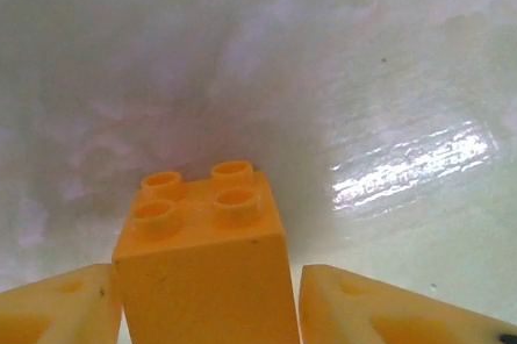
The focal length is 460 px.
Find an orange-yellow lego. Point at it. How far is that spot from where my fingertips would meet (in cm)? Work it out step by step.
Where the fingertips would meet: at (209, 258), depth ≈ 9.5 cm
Orange-yellow lego: at (200, 255), depth ≈ 8.2 cm
Ahead = object depth − fingertip depth = 8.2 − 9.5 = -1.3 cm
Right of the fingertips ≈ -0.2 cm
Down from the fingertips ≈ -0.5 cm
Total distance = √(ahead² + right² + down²) = √((-1.3)² + (-0.2)² + (-0.5)²) = 1.4 cm
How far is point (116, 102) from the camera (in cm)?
10.7
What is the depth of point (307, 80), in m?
0.105
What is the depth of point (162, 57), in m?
0.104
